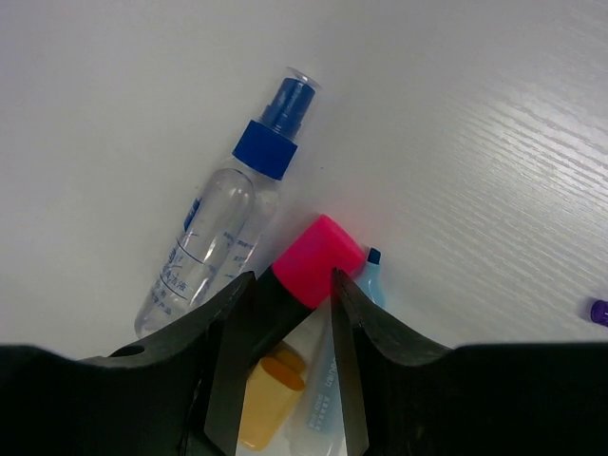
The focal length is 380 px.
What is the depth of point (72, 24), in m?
0.18
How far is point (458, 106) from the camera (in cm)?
14.8
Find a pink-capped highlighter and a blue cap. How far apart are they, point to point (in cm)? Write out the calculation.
Pink-capped highlighter: pixel (316, 255), depth ≈ 15.2 cm
Blue cap: pixel (265, 149), depth ≈ 15.1 cm
Offset across the image ≈ 4.7 cm
Depth offset = 15.2 - 15.1 = 0.1 cm
Distance = sqrt(offset across the image^2 + depth offset^2) = sqrt(4.7^2 + 0.1^2) = 4.7 cm
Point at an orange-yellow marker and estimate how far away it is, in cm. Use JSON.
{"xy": [271, 394], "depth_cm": 16.4}
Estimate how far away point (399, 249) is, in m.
0.16
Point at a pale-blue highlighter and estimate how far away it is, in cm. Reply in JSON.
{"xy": [369, 277], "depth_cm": 15.8}
